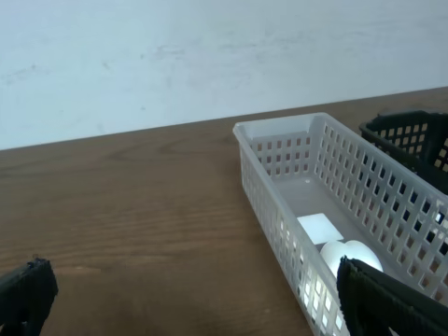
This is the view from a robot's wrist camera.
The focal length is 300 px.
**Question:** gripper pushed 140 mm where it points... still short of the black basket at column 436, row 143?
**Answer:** Yes.

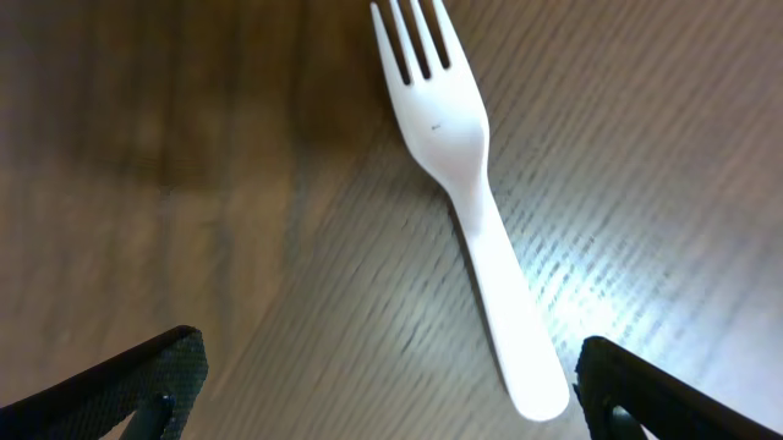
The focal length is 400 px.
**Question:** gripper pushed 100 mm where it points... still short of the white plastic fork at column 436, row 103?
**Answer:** No.

